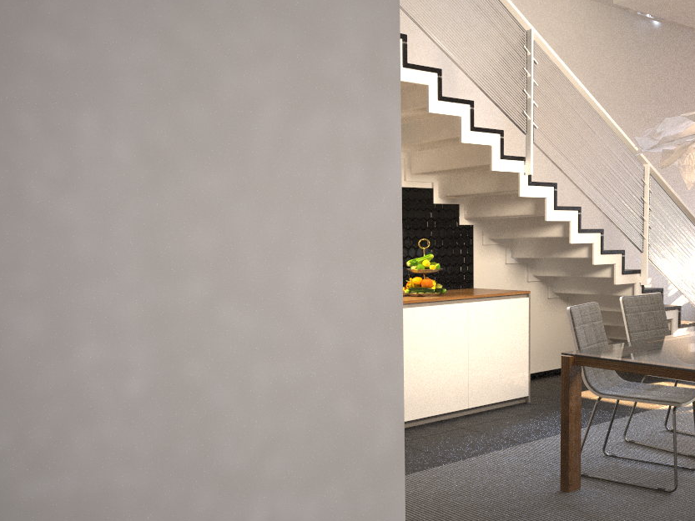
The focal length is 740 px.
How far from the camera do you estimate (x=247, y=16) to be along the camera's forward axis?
34 cm

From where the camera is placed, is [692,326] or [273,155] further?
[692,326]

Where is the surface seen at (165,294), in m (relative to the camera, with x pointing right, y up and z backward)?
(-0.08, -0.01, -0.32)

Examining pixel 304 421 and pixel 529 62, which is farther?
pixel 529 62

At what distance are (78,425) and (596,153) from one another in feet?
19.2

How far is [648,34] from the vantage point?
25.7 ft

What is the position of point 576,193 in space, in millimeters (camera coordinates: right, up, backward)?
(2179, 632, -7149)

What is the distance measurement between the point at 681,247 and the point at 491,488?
372cm

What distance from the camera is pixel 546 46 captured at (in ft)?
17.5

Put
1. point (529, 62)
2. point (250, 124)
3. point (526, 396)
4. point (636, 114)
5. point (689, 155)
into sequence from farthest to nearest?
1. point (636, 114)
2. point (526, 396)
3. point (529, 62)
4. point (689, 155)
5. point (250, 124)

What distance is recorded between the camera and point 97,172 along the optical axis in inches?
11.9

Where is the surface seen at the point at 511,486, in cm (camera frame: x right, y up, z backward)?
(85, -117, -380)

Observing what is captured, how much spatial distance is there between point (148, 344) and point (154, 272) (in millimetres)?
31

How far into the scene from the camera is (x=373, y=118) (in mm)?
389

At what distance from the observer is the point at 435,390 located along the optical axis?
520 centimetres

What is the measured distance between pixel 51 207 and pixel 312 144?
130 millimetres

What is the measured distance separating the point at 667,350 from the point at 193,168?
12.6ft

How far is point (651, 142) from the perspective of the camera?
402 centimetres

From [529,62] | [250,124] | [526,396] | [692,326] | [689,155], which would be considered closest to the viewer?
[250,124]

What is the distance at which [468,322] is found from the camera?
17.7ft

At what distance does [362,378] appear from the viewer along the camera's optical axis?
387mm

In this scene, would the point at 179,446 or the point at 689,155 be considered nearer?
the point at 179,446

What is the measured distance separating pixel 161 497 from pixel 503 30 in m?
5.16
